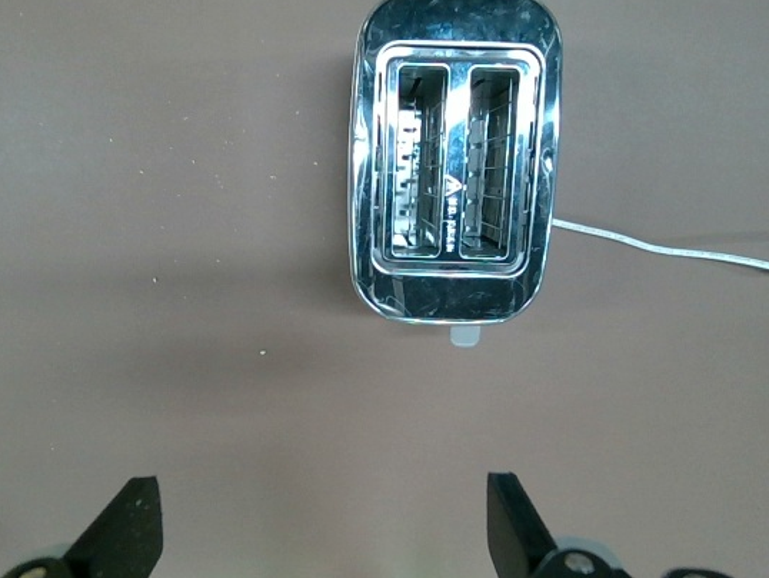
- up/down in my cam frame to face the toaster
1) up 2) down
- 1
